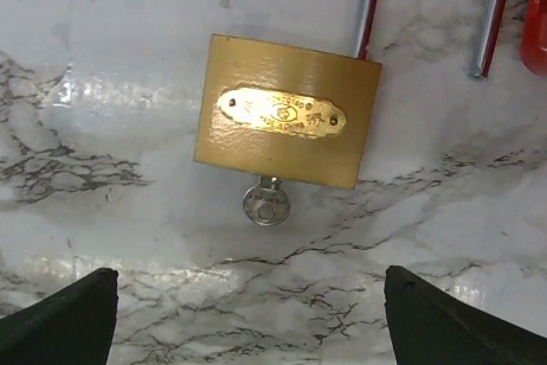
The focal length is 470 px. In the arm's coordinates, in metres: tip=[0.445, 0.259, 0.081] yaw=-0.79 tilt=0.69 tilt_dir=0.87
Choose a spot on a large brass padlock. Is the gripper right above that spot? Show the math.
Large brass padlock: pixel (289, 109)
Going straight down, the gripper lands at: (264, 237)
Error right in the image ≈ 0.012 m
Error up in the image ≈ 0.055 m
Image right, in the arm's axes = (cos(yaw), sin(yaw)) = (cos(-0.79), sin(-0.79)) = (0.704, -0.710)
Image up, in the arm's axes = (-sin(yaw), cos(yaw)) = (0.710, 0.704)
Move = error right * image right + error up * image up = 0.012 * (0.704, -0.710) + 0.055 * (0.710, 0.704) = (0.047, 0.030) m
Target = tip + move = (0.445, 0.259) + (0.047, 0.030) = (0.492, 0.289) m
Length of the move = sqrt(0.047^2 + 0.030^2) = 0.056 m
Lined up (within 0.02 m)? 0.056 >= 0.02, so no
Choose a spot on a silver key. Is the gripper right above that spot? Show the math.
Silver key: pixel (266, 203)
Going straight down, the gripper lands at: (264, 237)
Error right in the image ≈ 0.001 m
Error up in the image ≈ 0.016 m
Image right, in the arm's axes = (cos(yaw), sin(yaw)) = (cos(-0.79), sin(-0.79)) = (0.704, -0.710)
Image up, in the arm's axes = (-sin(yaw), cos(yaw)) = (0.710, 0.704)
Move = error right * image right + error up * image up = 0.001 * (0.704, -0.710) + 0.016 * (0.710, 0.704) = (0.012, 0.011) m
Target = tip + move = (0.445, 0.259) + (0.012, 0.011) = (0.457, 0.270) m
Length of the move = sqrt(0.012^2 + 0.011^2) = 0.016 m
Lined up (within 0.02 m)? 0.016 < 0.02, so yes
